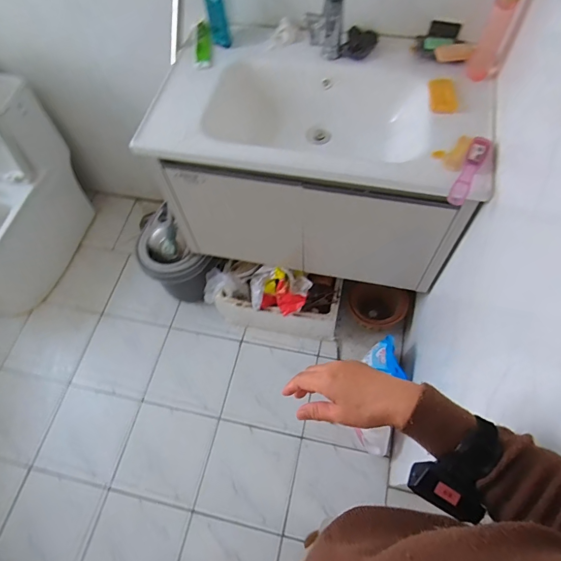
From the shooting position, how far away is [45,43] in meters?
1.399

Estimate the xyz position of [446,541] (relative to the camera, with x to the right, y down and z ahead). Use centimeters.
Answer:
(10.6, 16.7, 24.6)

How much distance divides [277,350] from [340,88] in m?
0.908

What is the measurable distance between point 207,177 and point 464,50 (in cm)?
69.8

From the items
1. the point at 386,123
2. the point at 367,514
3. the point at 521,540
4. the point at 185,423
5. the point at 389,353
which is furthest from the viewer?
the point at 185,423

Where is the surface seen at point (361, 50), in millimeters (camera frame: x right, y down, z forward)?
(201, -573, 1032)

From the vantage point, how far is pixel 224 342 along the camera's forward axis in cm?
153.7

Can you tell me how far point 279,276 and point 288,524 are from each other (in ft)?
2.629

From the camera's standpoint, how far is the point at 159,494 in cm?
130.8

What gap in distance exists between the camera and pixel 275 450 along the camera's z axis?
1.339m

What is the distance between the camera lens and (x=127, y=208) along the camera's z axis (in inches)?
74.80

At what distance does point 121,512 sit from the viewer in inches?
50.59

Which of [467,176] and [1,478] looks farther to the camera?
[1,478]

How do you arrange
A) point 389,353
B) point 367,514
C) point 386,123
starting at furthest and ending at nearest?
point 389,353 → point 386,123 → point 367,514

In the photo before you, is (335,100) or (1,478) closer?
(335,100)

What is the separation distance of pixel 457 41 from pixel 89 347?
1.592 m

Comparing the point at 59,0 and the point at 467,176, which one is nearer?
the point at 467,176

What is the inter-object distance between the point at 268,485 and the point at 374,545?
40.53 inches

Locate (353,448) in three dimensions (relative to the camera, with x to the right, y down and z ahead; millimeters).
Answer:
(248, 572, 1319)

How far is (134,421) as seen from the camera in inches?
56.56

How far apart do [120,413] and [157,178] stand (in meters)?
0.897

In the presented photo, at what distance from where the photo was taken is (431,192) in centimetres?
84.8

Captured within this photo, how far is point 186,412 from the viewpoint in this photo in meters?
1.432
